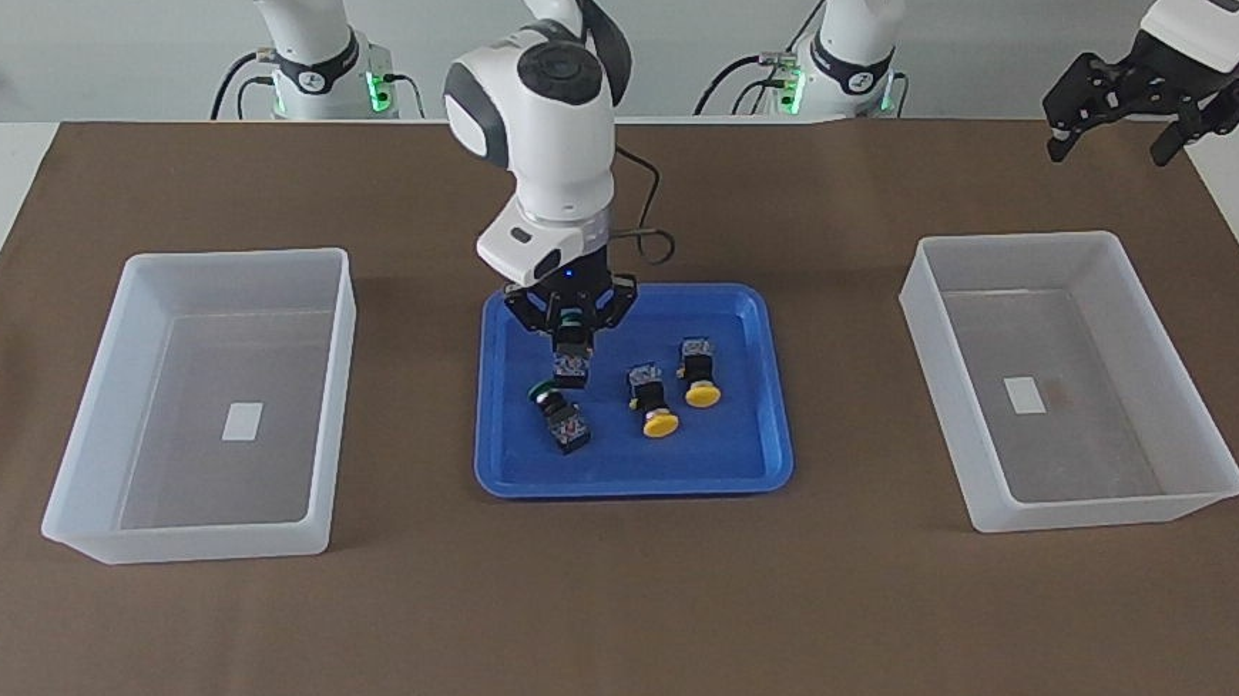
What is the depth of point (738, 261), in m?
1.11
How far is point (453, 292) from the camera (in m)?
1.07
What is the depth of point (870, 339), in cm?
104.1
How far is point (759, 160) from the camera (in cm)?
121.1
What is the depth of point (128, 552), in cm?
86.4
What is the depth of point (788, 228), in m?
1.14
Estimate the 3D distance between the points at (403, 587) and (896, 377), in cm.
59.0
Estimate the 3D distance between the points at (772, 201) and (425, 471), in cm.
57.4
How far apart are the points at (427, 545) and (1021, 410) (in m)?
0.67
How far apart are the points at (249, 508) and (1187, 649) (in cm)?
93.6
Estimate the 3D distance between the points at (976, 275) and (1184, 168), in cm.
40.8
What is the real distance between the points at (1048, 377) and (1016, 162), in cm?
34.7
